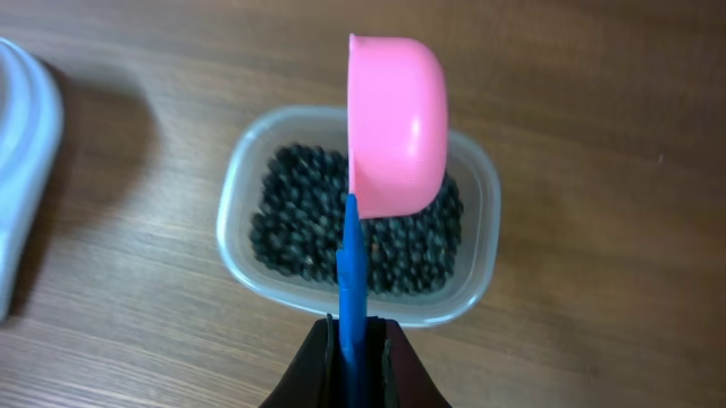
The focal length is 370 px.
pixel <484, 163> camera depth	8 inches
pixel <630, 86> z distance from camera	12 inches
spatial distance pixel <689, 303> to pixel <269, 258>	12 inches
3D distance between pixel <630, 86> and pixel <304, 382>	14 inches
